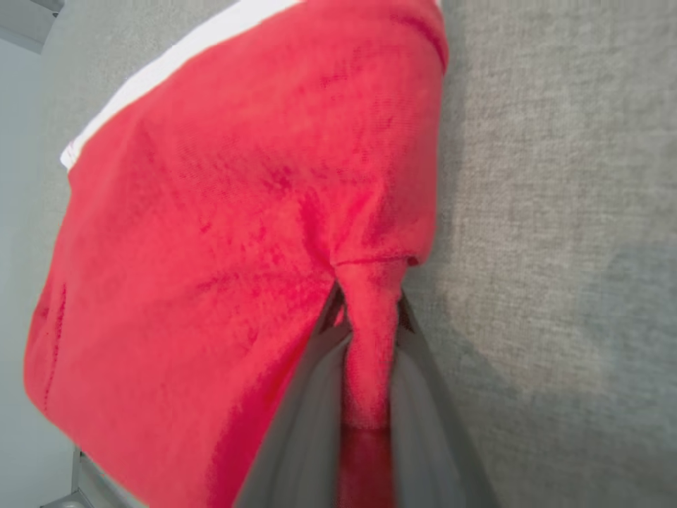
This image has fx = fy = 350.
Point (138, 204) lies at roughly 0.119 meters from the camera.
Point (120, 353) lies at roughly 0.119 meters from the camera.
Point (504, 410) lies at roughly 0.083 meters from the camera.
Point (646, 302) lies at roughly 0.069 meters from the camera.
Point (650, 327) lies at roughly 0.068 meters from the camera.
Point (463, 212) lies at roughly 0.091 meters from the camera.
